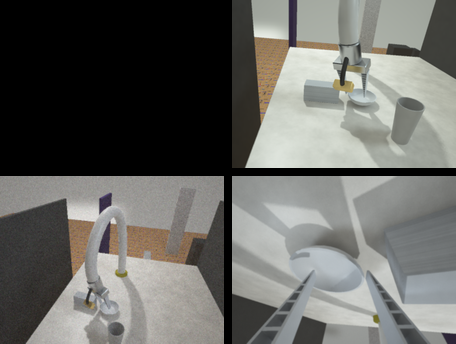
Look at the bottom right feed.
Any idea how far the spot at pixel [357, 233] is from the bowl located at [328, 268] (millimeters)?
About 77 millimetres
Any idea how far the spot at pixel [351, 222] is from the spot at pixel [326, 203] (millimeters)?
About 29 millimetres
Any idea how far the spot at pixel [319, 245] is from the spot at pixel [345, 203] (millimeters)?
About 59 millimetres
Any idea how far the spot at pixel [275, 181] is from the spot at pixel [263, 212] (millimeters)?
About 38 millimetres
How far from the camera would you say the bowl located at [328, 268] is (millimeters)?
About 138 millimetres
